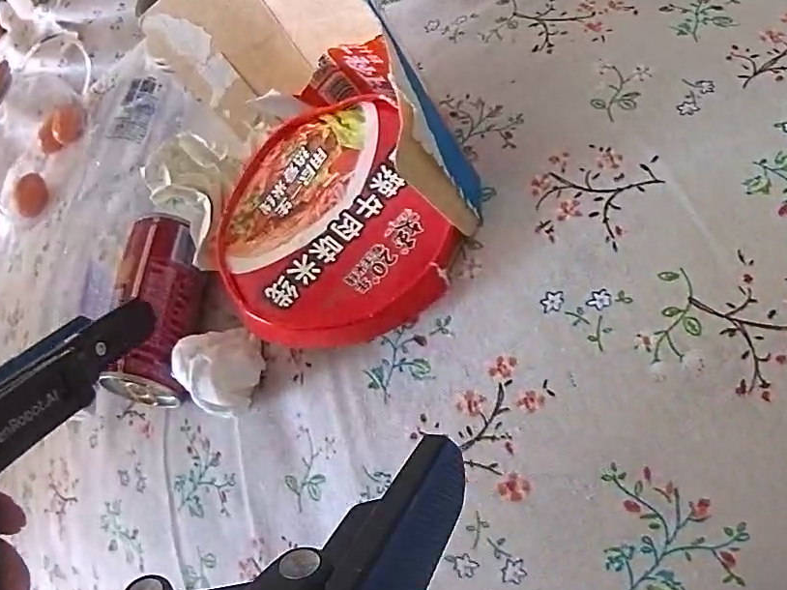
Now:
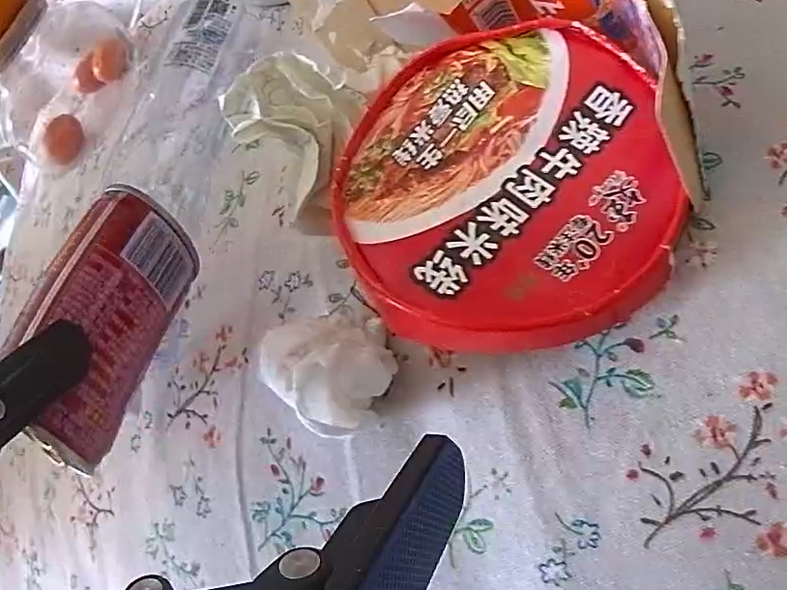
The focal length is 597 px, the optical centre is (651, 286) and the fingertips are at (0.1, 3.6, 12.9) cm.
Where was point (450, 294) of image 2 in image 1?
[286, 306]
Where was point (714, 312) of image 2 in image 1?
[475, 312]
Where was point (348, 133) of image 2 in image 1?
[230, 192]
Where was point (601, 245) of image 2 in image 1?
[389, 265]
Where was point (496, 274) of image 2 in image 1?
[318, 290]
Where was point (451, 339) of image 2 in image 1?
[292, 340]
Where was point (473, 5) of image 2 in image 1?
[320, 84]
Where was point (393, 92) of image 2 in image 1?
[261, 158]
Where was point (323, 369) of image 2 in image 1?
[208, 364]
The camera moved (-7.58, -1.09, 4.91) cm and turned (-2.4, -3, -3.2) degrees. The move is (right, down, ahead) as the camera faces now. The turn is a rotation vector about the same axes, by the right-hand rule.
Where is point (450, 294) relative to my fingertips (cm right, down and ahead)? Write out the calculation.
Match in image 1: (286, 306)
Lens distortion: too large to triangulate
Estimated depth ≈ 15.9 cm
Right of the camera ≈ -5.6 cm
Down from the camera ≈ 0.2 cm
From the fingertips = (right, down, depth) − fingertips = (-5.6, 0.2, 15.9) − (0.1, 3.6, 12.9) = (-5.7, -3.4, 3.0) cm
Between the fingers? no
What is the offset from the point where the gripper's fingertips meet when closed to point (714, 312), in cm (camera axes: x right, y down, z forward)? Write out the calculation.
Match in image 1: (475, 312)
Lens distortion: small
Without the rotation = (475, 312) rotated by (2.4, 3, 3.2) degrees = (508, 278)
Shift in x = 508 − 714 = -206 px
Pixels from centre = 508 − 651 = -143 px
Depth = (focal length × move right − pixels from centre × move ahead) / shift = (597 × (-7.58) − (-143) × 4.91) / (-206) = (-4525.26 − (-702.13)) / (-206) = -3823.13 / (-206) = 18.6 cm
Right of the camera = (x − centre x) × depth / focal length = (714 − 651) × 18.6 / 597 = 2.0 cm
Down from the camera = (y − centre y) × depth / focal length = (312 − 286) × 18.6 / 597 = 0.8 cm
From the fingertips = (right, down, depth) − fingertips = (2.0, 0.8, 18.6) − (0.1, 3.6, 12.9) = (1.9, -2.8, 5.7) cm
Between the fingers? no
